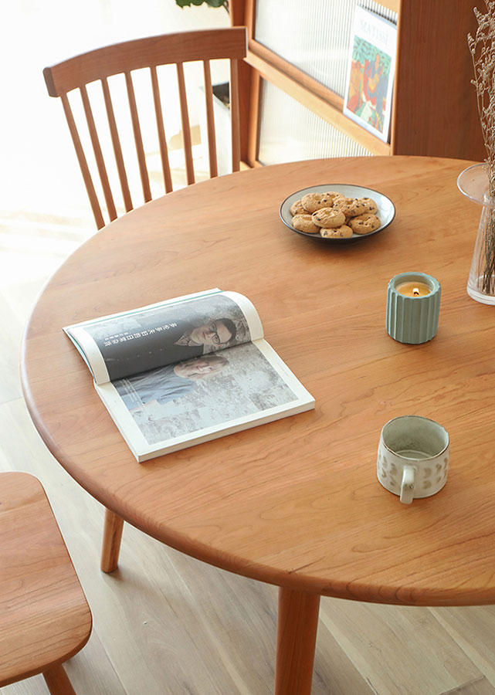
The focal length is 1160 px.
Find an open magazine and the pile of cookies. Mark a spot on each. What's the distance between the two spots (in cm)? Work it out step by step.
Open magazine: pixel (186, 372), depth ≈ 150.6 cm
Pile of cookies: pixel (334, 215), depth ≈ 175.3 cm
Difference in the image plane ≈ 31.5 cm
Depth difference = 175.3 − 150.6 = 24.7 cm
Straight-line distance = √(difference in the image plane² + depth difference²) = √(31.5² + 24.7²) = 40.0 cm
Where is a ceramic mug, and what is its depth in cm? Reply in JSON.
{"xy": [413, 457], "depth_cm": 137.0}
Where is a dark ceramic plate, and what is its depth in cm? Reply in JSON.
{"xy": [349, 193], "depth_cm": 185.6}
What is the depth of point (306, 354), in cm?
154.4
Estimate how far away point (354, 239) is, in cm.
173.4
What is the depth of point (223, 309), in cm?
154.7
